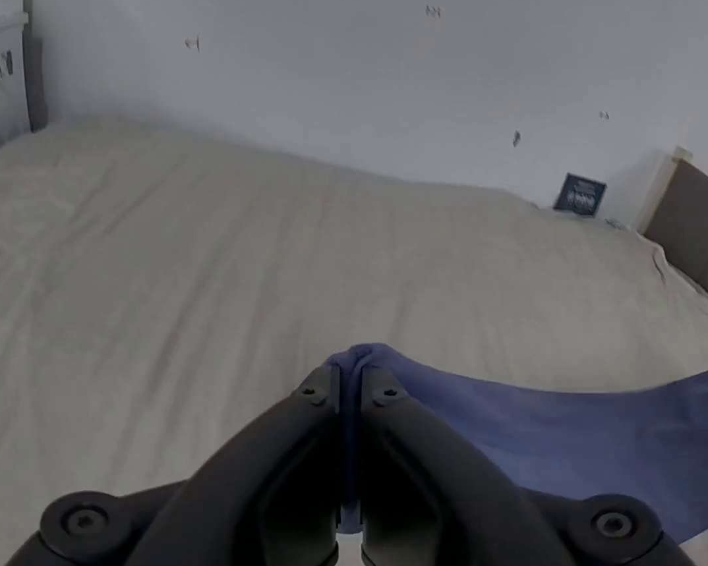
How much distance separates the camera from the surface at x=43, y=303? 16.8 inches, roughly.
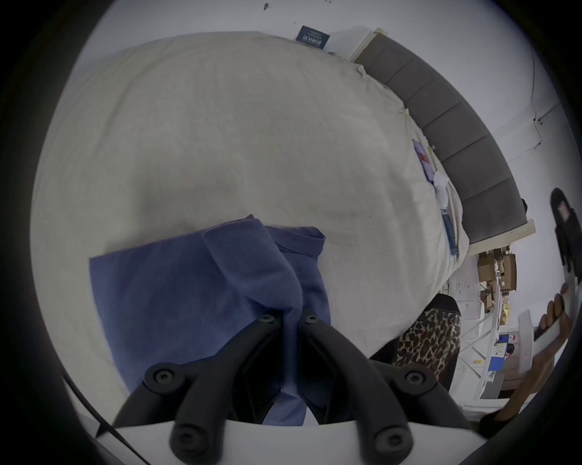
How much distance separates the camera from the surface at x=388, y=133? 14.8 inches, roughly.
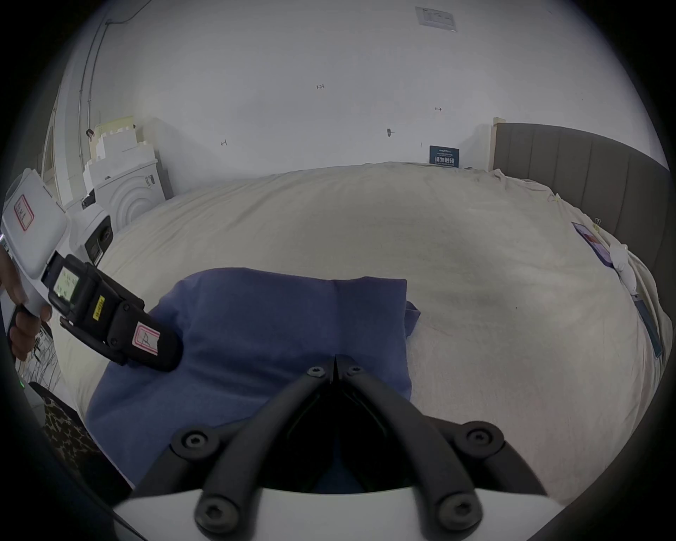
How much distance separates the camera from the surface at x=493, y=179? 22.3 inches, roughly.
